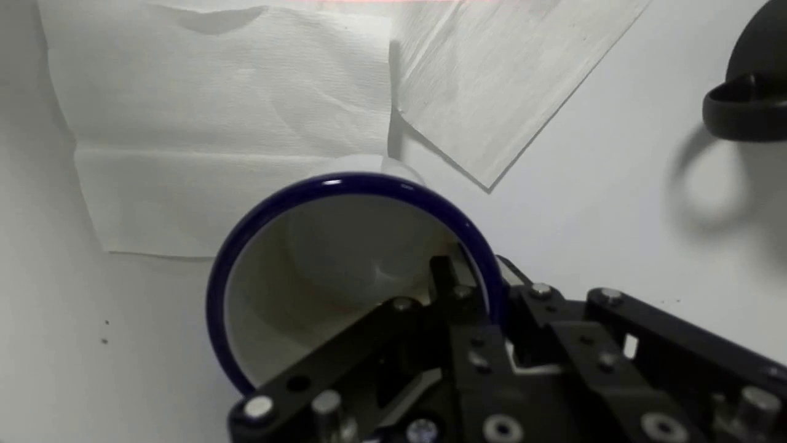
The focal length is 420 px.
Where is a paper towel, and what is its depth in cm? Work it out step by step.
Location: (233, 99)
Edges: (71, 128), (388, 128)
Size in pixels = 388 - 71 = 317 px
True size ≈ 19.4 cm
Depth = focal length × true size / size in pixels = 420 × 19.4 / 317 = 25.7 cm
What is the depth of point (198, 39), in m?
0.237
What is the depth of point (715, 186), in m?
0.269
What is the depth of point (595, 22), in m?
0.232
